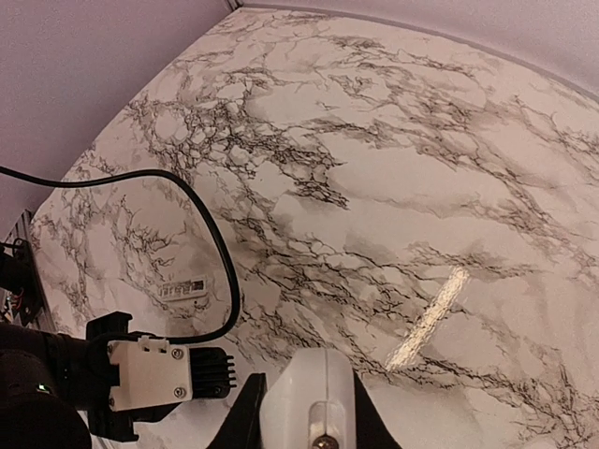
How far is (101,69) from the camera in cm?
56.6

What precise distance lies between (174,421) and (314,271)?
0.696 ft

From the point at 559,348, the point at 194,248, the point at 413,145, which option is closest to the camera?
the point at 559,348

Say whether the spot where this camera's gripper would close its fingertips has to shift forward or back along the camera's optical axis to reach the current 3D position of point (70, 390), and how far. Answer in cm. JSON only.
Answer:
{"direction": "forward", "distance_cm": 6.5}

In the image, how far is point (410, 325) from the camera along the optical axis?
0.822ft

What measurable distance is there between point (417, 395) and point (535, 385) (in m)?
0.10

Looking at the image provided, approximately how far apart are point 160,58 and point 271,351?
69.9 centimetres

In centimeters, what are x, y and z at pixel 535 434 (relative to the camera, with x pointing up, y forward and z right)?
(-17.2, 16.9, 19.8)

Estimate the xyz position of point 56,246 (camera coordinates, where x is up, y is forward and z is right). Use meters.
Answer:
(-0.043, 0.464, -0.416)

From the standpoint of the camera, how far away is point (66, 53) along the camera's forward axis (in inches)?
19.29

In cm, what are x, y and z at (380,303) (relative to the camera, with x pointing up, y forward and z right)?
(-7.1, 26.8, 7.7)

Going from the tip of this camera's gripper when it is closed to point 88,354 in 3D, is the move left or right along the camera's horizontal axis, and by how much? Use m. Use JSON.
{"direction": "left", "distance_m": 0.144}

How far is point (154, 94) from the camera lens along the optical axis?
0.57m

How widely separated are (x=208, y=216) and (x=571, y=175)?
0.42m

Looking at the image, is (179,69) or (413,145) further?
(179,69)

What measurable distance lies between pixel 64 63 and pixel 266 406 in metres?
0.73

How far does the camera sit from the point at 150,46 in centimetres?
62.3

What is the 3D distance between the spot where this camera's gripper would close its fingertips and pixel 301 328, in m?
0.19

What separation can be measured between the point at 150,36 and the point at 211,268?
598 millimetres

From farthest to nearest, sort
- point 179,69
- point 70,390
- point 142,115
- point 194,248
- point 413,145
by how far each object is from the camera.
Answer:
point 179,69 → point 142,115 → point 194,248 → point 413,145 → point 70,390

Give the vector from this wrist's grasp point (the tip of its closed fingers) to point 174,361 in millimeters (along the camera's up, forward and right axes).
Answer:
(-35, 85, -75)

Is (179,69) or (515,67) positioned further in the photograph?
(179,69)

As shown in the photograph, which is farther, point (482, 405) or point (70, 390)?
point (482, 405)

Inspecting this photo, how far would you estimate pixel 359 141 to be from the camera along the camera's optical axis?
1.161 ft

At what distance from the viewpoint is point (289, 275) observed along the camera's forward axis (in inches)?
12.08

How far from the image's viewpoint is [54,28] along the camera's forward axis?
0.44 m

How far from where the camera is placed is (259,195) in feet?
1.19
